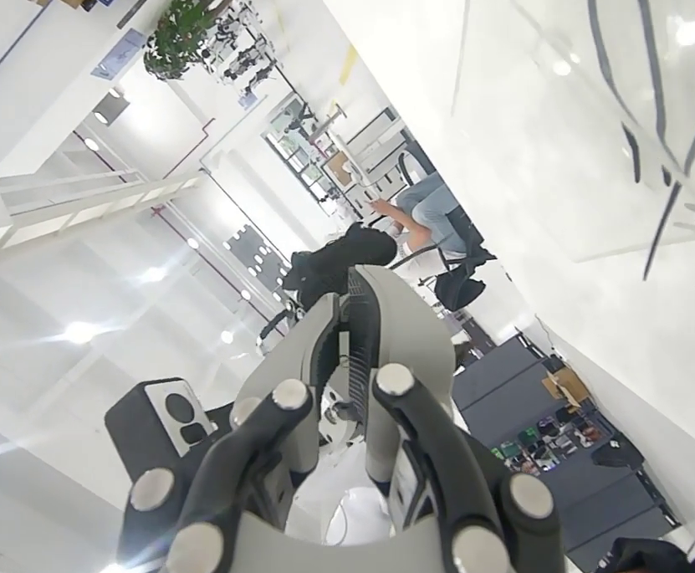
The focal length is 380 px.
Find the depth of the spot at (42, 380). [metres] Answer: The range from the camera to the spot at (42, 380) is 4.324 metres.
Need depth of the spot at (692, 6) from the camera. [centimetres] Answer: From the viewpoint of this photo, the spot at (692, 6) is 10.1 centimetres away.
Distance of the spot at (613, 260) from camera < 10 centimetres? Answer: nope
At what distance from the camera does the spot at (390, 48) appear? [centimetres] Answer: The distance from the camera to the spot at (390, 48) is 33.4 centimetres.
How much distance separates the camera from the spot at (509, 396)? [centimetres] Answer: The spot at (509, 396) sits 471.5 centimetres from the camera.
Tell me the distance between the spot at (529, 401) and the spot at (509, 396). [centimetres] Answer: The actual distance between the spot at (529, 401) and the spot at (509, 396) is close to 23.1 centimetres.
